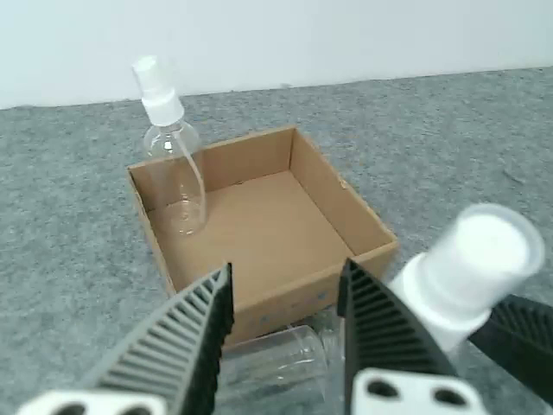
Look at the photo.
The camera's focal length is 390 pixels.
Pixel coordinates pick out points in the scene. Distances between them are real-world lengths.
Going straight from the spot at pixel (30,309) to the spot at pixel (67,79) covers 12.5 in.
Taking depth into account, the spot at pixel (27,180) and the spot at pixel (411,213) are 15.0 in apart.
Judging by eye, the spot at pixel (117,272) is 12.6 in from the camera.
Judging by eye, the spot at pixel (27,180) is 14.7 in from the camera.
